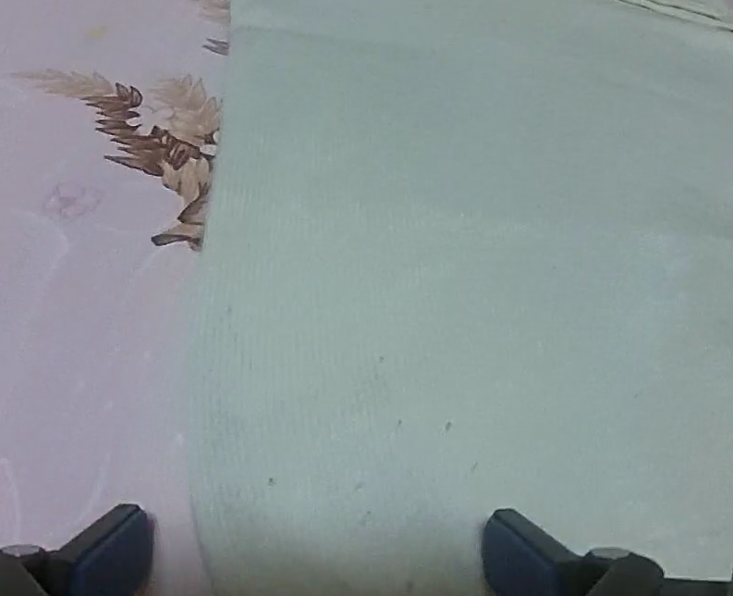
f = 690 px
- What's the distance to the surface at (144, 589) from the camera position in inches? Answer in a sentence.
- The z-distance from the camera to the surface at (144, 589) is 5.3 inches.
- i need the depth for the surface at (205, 59)
Report lengths in inches. Answer in a sentence.
- In this image, the depth of the surface at (205, 59) is roughly 10.6 inches.
- What is the depth value of the surface at (354, 103) in inches? Answer in a sentence.
- The camera depth at the surface at (354, 103) is 10.4 inches.
- Which is nearest the camera out of the surface at (561, 515) and the surface at (525, 50)? Answer in a sentence.
- In this photo, of the surface at (561, 515) and the surface at (525, 50), the one closer to the camera is the surface at (561, 515).
